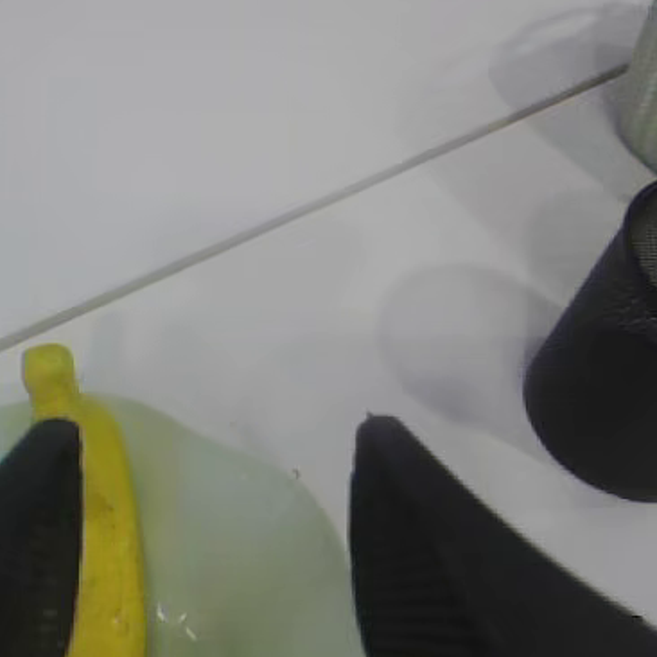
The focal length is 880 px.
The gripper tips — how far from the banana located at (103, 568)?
Straight-line range from the fingertips to the banana located at (103, 568): 6.9 in.
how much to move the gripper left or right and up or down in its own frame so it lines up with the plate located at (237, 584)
The in-plane displacement from the gripper axis to the plate located at (237, 584) amounts to 0.3 in right and 5.4 in down.
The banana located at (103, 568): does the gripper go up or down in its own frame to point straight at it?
To aim directly at the banana located at (103, 568), the end effector must shift, in its own frame, down.
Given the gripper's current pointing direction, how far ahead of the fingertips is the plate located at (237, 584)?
The forward distance from the fingertips along the tool axis to the plate located at (237, 584) is 5.3 in.
